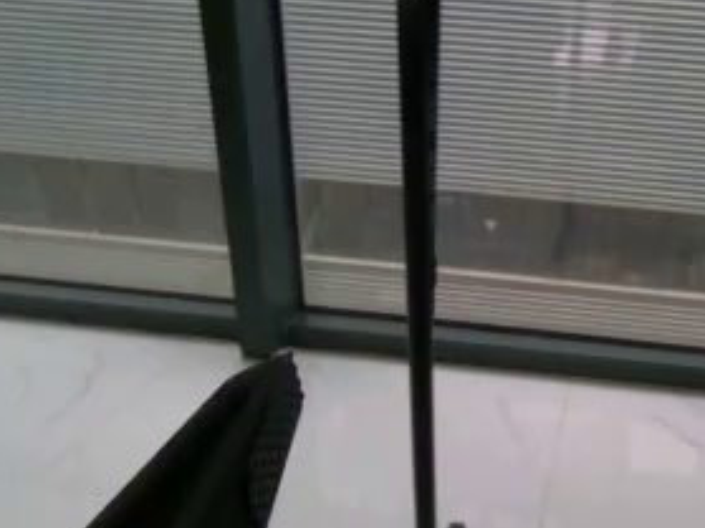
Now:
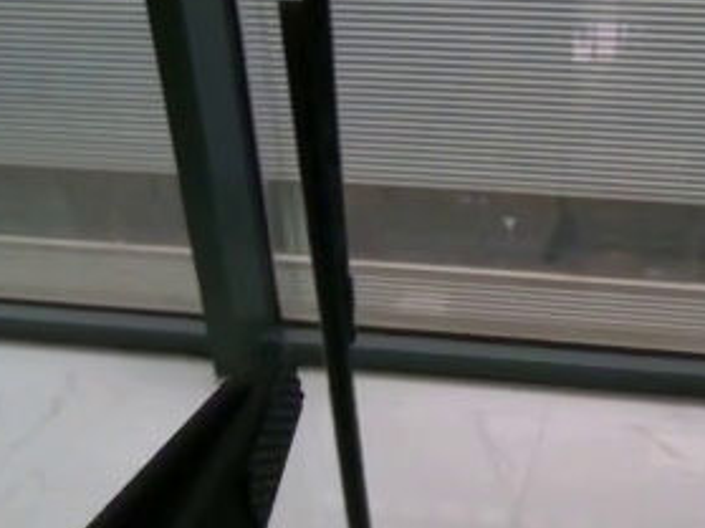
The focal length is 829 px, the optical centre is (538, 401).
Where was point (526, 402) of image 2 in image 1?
[548, 391]
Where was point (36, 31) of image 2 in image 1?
[80, 18]
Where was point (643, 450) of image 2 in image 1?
[661, 438]
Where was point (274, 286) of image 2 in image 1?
[300, 274]
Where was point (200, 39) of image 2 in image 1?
[248, 31]
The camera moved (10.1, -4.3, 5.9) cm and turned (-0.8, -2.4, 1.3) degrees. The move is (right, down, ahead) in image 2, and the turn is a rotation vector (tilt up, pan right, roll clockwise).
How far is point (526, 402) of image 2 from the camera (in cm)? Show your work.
In image 1: (548, 391)
Lens distortion: small
Corrected for the turn = (548, 391) rotated by (0.8, 2.4, -1.3) degrees = (582, 379)
Parallax in x = 582 - 526 = 56 px
Pixels from centre = 582 - 538 = 44 px
Depth = (focal length · move right - pixels from centre · move ahead) / parallax = (829 · 10.1 - 44 · 5.9) / 56 = (8372.9 - 259.6) / 56 = 8113.3 / 56 = 144.9 cm
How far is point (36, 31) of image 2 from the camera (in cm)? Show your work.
In image 1: (80, 18)
Lens distortion: small
Corrected for the turn = (80, 18) rotated by (0.8, 2.4, -1.3) degrees = (113, 22)
Parallax in x = 113 - 36 = 77 px
Pixels from centre = 113 - 538 = -425 px
Depth = (focal length · move right - pixels from centre · move ahead) / parallax = (829 · 10.1 - (-425) · 5.9) / 77 = (8372.9 - (-2507.5)) / 77 = 10880.4 / 77 = 141.3 cm
